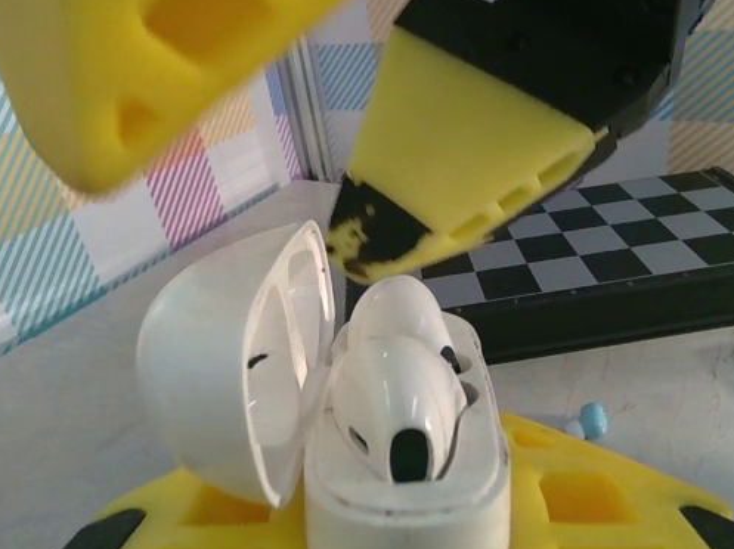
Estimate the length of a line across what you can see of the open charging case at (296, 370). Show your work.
True span ~ 4.2 cm
Endpoints: (179, 274), (508, 545)
Span in pixels = sqrt((508 - 179)**2 + (545 - 274)**2) = 426 px
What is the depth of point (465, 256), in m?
0.458
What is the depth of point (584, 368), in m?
0.386
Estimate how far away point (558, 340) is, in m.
0.404
